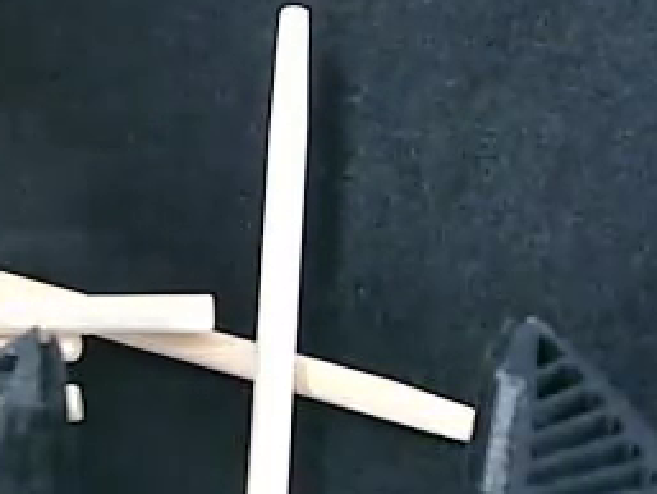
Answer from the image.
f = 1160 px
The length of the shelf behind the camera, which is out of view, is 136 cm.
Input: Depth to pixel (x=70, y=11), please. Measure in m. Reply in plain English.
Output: From the viewpoint of this photo, pixel (x=70, y=11) is 0.196 m away.
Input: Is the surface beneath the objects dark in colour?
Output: Yes, the surface is dark.
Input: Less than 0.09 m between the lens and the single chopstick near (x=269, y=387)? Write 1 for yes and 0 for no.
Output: 0
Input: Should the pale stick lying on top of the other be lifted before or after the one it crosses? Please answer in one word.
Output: Before.
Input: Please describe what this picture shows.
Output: Several pale, slender sticks lie on a dark surface, some of them crossing, with dark gripper fingers visible at the lower left and right.
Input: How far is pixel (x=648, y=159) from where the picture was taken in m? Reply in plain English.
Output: The distance from the camera to pixel (x=648, y=159) comes out to 0.189 m.
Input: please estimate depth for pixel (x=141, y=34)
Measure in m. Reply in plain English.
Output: Seen from the camera, pixel (x=141, y=34) lies at a depth of 0.194 m.
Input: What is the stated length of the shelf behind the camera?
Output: The shelf is stated to be 136 cm long.
